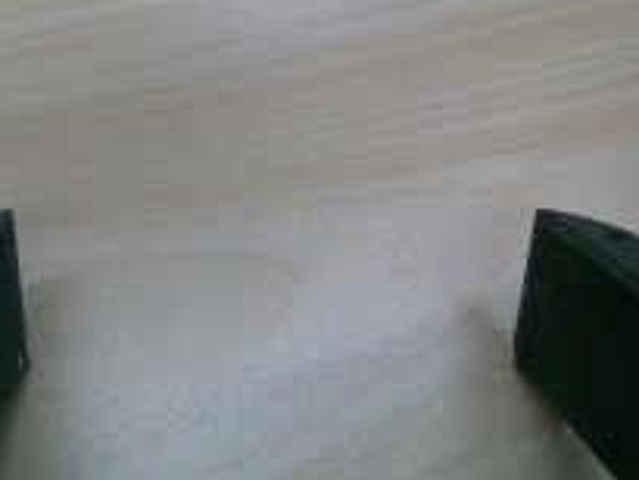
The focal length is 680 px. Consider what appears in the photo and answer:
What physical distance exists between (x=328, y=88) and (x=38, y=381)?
0.074 meters

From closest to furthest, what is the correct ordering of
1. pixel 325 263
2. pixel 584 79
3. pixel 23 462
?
1. pixel 23 462
2. pixel 325 263
3. pixel 584 79

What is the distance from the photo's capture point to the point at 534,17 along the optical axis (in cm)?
14.6

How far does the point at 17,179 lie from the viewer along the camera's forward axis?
111 mm

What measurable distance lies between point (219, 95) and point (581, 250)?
7.0 centimetres

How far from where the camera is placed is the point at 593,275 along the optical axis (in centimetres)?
8.2

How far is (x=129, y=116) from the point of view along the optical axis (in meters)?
0.120

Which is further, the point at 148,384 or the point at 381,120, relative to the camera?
the point at 381,120

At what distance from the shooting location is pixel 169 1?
13.4cm

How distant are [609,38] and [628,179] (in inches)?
1.33

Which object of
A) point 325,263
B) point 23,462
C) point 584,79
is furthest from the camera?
point 584,79

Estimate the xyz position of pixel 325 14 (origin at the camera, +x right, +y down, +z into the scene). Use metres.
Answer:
(0.001, -0.046, 0.138)

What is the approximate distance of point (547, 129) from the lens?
0.434ft

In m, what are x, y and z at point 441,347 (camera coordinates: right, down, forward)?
(0.018, 0.016, 0.109)

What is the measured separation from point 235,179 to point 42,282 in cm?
3.7

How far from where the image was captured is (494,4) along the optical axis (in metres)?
0.146

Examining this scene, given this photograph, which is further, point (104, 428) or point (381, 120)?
point (381, 120)

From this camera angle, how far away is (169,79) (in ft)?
0.411

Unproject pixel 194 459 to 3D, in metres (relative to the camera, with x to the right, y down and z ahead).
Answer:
(-0.018, 0.031, 0.095)

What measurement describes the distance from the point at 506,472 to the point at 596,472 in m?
0.013

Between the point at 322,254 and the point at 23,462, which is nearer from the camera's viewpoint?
the point at 23,462

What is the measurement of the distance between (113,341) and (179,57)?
0.058 metres

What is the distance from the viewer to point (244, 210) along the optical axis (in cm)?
11.5
